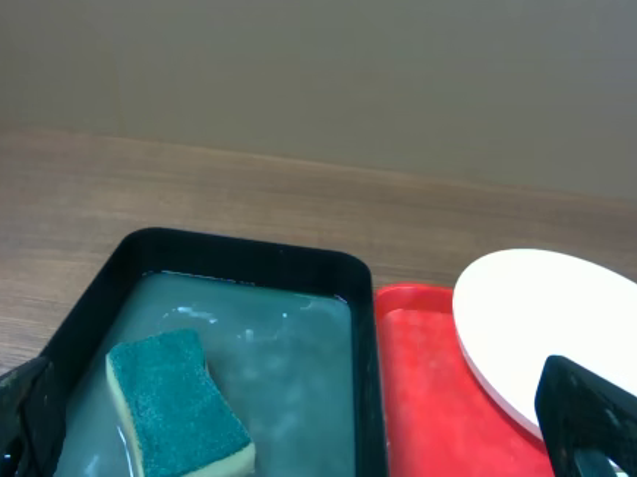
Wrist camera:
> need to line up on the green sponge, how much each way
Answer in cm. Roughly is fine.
6 cm to the left, 13 cm down
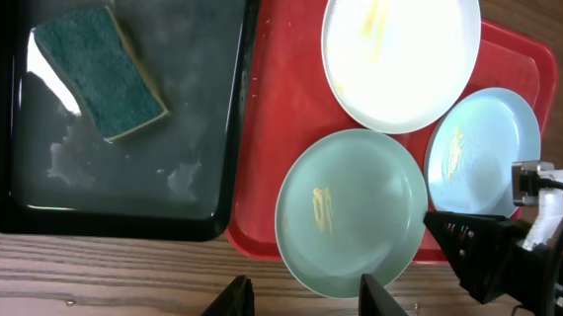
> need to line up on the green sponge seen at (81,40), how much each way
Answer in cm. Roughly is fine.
17 cm to the left, 6 cm up
